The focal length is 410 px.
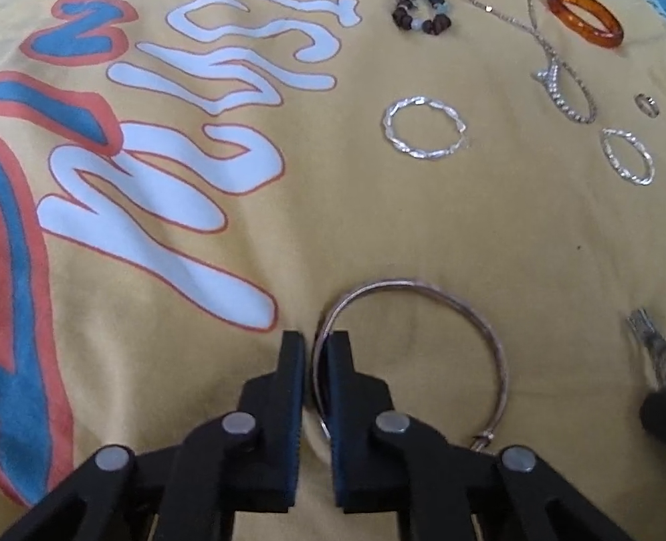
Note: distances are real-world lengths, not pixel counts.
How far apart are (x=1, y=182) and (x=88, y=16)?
0.500ft

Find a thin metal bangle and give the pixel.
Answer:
(481,327)

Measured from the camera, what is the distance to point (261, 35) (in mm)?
198

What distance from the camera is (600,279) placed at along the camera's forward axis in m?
0.151

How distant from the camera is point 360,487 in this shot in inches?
2.72

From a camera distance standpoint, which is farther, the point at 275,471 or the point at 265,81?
the point at 265,81

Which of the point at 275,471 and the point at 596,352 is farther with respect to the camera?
the point at 596,352

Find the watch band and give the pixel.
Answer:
(652,348)

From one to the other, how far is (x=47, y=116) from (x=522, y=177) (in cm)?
23.4

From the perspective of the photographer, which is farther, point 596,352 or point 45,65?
point 45,65

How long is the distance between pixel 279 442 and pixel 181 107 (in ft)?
0.492

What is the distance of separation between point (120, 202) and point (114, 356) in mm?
59

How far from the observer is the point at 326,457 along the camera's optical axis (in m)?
0.115

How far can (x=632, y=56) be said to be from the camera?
234 millimetres

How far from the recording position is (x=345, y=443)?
7.9 centimetres

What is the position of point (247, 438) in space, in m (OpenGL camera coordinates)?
(-0.016, -0.033, -0.075)

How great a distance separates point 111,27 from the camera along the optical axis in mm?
199

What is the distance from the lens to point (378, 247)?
5.86 inches

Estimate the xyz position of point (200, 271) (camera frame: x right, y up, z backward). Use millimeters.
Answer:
(-45, -1, -135)

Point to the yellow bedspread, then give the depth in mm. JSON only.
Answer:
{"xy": [255, 65], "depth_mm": 183}
